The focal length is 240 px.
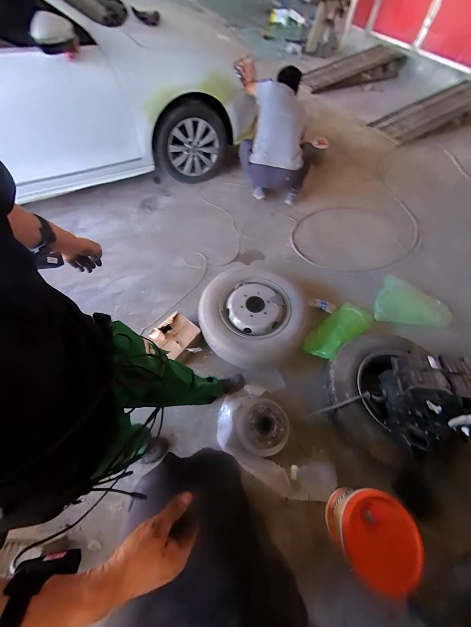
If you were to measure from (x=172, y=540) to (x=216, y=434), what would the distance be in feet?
3.008

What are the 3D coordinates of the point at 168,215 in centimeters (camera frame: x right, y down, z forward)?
(-52.6, -76.7, 185.1)

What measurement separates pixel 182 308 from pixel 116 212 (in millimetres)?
1083

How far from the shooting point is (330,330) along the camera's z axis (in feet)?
4.438

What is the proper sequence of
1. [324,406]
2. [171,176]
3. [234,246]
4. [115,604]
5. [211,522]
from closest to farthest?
[115,604]
[211,522]
[324,406]
[234,246]
[171,176]

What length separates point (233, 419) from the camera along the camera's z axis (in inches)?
47.19

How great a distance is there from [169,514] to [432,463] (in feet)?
4.539

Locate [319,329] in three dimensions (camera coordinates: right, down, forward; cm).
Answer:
(48.6, 9.6, 137.0)

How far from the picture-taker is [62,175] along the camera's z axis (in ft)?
6.591

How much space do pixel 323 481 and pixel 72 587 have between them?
3.634 ft

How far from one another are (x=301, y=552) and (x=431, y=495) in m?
0.667

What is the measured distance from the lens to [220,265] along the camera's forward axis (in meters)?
1.650

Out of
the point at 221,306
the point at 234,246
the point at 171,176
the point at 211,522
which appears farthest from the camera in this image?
the point at 171,176

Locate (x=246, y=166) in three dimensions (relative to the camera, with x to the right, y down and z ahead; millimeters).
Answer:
(82, -1127, 1809)

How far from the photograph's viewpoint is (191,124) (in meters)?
1.675

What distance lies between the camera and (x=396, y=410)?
985 mm

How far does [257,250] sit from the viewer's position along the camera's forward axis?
1.749 m

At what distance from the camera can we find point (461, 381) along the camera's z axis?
0.884 m

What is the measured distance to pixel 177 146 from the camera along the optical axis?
1.731 m

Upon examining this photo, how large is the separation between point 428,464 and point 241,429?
3.001ft

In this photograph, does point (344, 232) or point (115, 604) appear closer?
point (115, 604)

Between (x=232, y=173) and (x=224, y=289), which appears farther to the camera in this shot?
(x=232, y=173)

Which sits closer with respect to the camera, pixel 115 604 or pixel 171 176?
pixel 115 604
